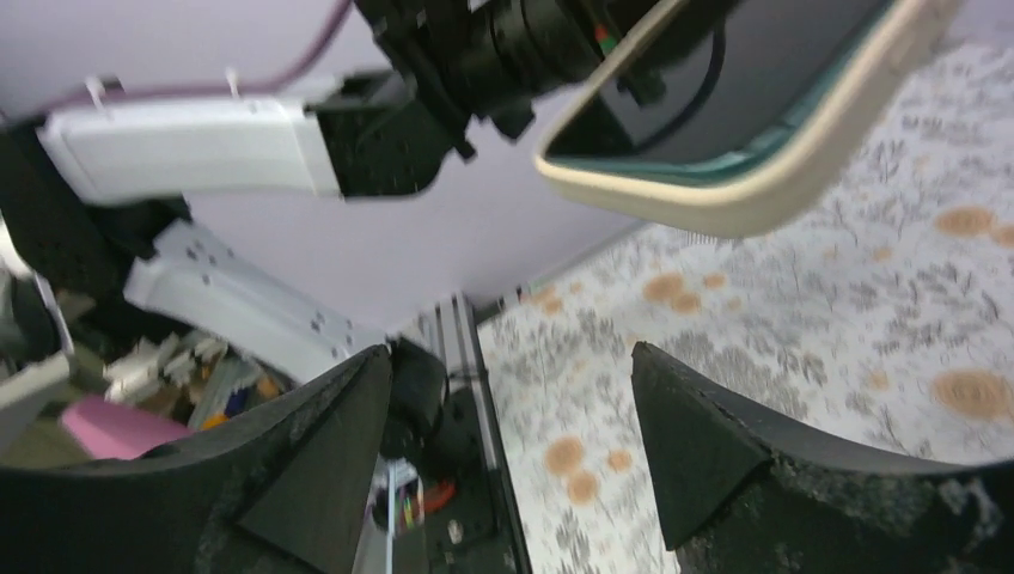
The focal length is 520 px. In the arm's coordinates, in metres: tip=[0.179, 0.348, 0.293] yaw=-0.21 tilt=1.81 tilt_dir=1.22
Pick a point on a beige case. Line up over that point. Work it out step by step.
Beige case: at (747, 206)
Going straight down, the gripper lands: below the picture
Error right in the picture ≈ 0.064 m
Error up in the picture ≈ -0.042 m, ignoring height (the point only appears above the landing spot because of the viewpoint)
Picture right, in the arm's axes = (cos(yaw), sin(yaw)) = (cos(-0.21), sin(-0.21)) = (0.978, -0.208)
Picture up, in the arm's axes = (-sin(yaw), cos(yaw)) = (0.208, 0.978)
Move = error right × picture right + error up × picture up = 0.064 × (0.978, -0.208) + (-0.042) × (0.208, 0.978) = (0.054, -0.054) m
Goal = tip + move = (0.179, 0.348) + (0.054, -0.054) = (0.233, 0.294) m
Length of the move = √(0.054² + (-0.054)²) = 0.076 m
Lined up already (within 0.02 m)? 0.076 ≥ 0.02, so no
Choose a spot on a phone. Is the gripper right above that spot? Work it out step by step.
Phone: at (709, 158)
Going straight down, the gripper lands: below the picture
Error right in the picture ≈ 0.064 m
Error up in the picture ≈ -0.029 m, ignoring height (the point only appears above the landing spot because of the viewpoint)
Picture right, in the arm's axes = (cos(yaw), sin(yaw)) = (cos(-0.21), sin(-0.21)) = (0.978, -0.208)
Picture up, in the arm's axes = (-sin(yaw), cos(yaw)) = (0.208, 0.978)
Move = error right × picture right + error up × picture up = 0.064 × (0.978, -0.208) + (-0.029) × (0.208, 0.978) = (0.057, -0.042) m
Goal = tip + move = (0.179, 0.348) + (0.057, -0.042) = (0.236, 0.306) m
Length of the move = √(0.057² + (-0.042)²) = 0.071 m
Lined up (within 0.02 m)? 0.071 ≥ 0.02, so no
